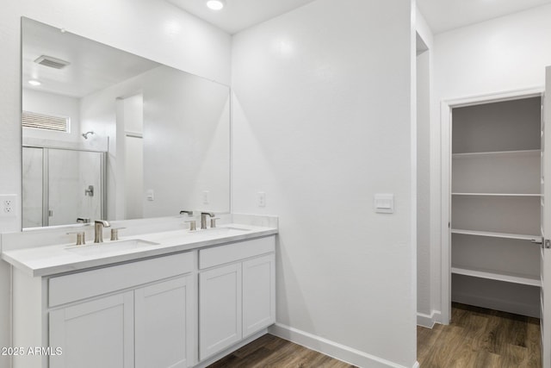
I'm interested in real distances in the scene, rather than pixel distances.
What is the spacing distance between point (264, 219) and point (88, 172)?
53.1 inches

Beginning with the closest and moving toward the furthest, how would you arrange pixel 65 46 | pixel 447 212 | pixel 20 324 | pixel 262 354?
pixel 20 324 < pixel 65 46 < pixel 262 354 < pixel 447 212

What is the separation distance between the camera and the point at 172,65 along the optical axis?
251cm

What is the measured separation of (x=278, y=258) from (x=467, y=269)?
201 cm

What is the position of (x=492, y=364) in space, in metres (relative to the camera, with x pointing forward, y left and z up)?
(2.26, -1.53, -1.26)

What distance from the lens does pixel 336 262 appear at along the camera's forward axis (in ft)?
7.72

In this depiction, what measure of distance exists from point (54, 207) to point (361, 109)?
2.03 m

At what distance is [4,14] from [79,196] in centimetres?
104

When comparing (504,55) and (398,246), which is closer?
(398,246)

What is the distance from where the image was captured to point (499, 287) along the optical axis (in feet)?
10.7

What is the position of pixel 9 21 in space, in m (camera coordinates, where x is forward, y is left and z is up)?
(1.71, 1.41, 0.86)

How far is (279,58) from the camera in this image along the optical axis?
2676 mm

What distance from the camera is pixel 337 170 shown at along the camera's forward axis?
92.4 inches

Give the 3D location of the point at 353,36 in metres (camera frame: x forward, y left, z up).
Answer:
(2.28, -0.55, 1.04)

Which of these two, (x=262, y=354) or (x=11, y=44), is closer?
(x=11, y=44)

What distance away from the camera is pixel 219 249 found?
7.11 feet

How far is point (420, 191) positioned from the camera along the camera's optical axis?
9.50ft

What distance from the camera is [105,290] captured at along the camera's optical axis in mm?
1573

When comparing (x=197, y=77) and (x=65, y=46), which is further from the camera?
(x=197, y=77)

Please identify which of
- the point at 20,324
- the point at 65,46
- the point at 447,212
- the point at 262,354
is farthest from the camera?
the point at 447,212

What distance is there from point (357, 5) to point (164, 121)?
1.66 m

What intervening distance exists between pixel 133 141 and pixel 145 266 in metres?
1.02

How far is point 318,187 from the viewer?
2.45 meters
